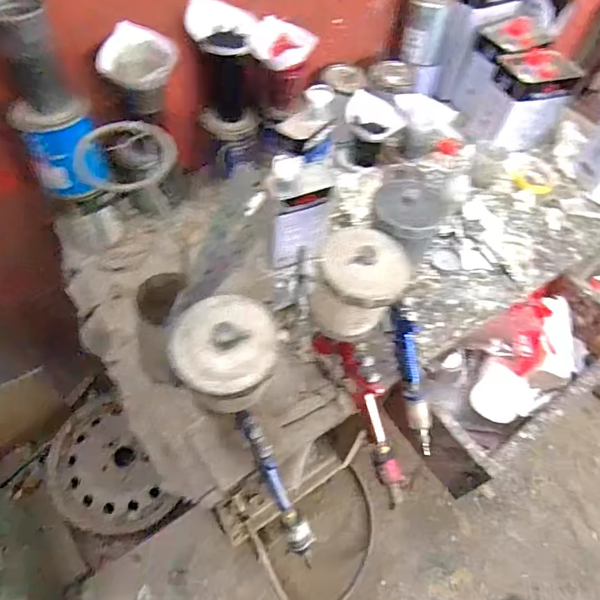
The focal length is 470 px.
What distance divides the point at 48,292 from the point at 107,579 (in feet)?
2.598

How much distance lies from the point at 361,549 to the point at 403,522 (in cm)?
14.7

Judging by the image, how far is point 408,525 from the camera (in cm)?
139.1

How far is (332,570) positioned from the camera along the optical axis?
1305 mm

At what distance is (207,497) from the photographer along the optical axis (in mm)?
638

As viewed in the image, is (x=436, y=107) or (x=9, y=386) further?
(x=9, y=386)

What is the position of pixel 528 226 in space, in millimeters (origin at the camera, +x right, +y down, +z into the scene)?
(472, -152, 968)

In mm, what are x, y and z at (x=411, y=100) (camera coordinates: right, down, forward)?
(248, -445, 1037)

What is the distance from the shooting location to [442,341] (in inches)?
31.88

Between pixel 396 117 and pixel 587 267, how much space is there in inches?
28.31

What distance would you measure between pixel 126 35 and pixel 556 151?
0.951 meters

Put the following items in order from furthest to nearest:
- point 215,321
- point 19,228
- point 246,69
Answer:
point 19,228, point 246,69, point 215,321

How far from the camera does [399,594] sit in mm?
1315

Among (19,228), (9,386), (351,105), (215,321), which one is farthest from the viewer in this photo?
(9,386)

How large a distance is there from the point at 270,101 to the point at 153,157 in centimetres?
25.4

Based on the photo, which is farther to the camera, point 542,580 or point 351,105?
point 542,580

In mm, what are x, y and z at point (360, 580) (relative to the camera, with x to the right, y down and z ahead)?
(167, 778, 1313)

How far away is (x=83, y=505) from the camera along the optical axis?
4.125 ft

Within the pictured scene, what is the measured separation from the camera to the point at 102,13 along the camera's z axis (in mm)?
677

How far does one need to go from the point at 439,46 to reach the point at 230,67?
50.7cm

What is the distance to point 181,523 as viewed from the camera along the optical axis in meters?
1.324

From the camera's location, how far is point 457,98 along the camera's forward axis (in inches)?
44.71
